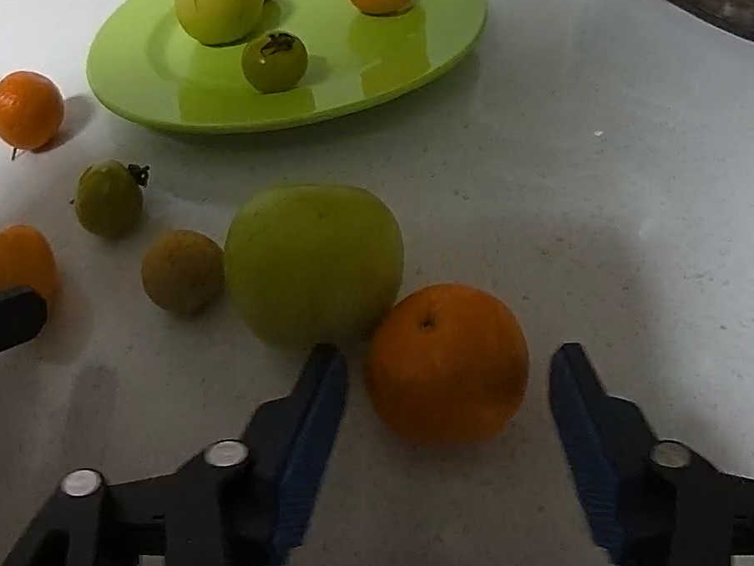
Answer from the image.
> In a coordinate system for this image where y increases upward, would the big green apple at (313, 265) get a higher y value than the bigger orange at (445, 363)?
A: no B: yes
B
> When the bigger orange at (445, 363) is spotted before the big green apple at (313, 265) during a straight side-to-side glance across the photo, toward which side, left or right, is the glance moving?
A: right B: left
B
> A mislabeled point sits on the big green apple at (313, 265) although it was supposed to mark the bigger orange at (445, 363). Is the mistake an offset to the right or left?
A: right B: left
B
